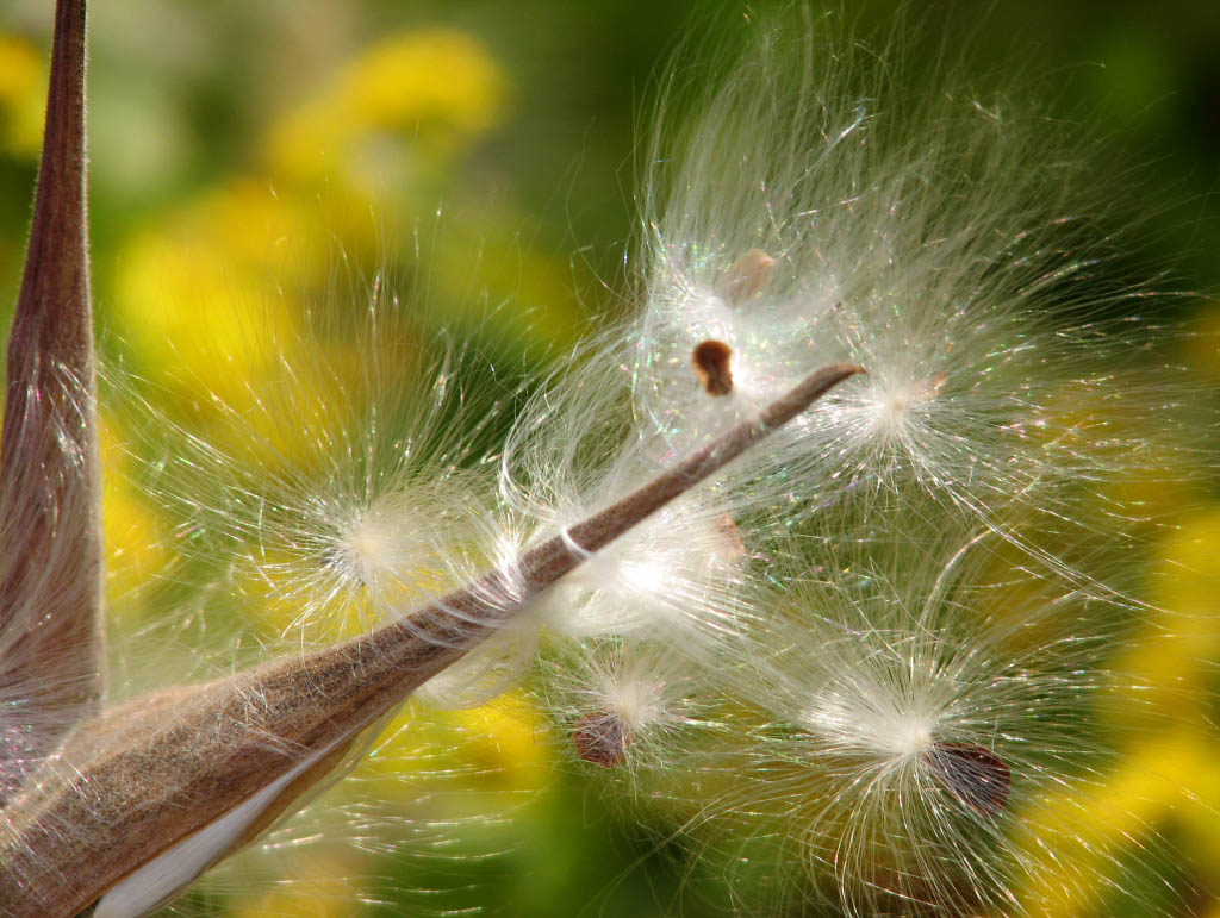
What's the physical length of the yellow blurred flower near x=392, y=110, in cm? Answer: 2.3 cm.
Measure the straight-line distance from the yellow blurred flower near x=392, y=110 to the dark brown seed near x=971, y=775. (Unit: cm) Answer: 9.1 cm.
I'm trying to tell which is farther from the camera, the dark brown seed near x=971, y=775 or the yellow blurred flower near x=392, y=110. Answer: The yellow blurred flower.
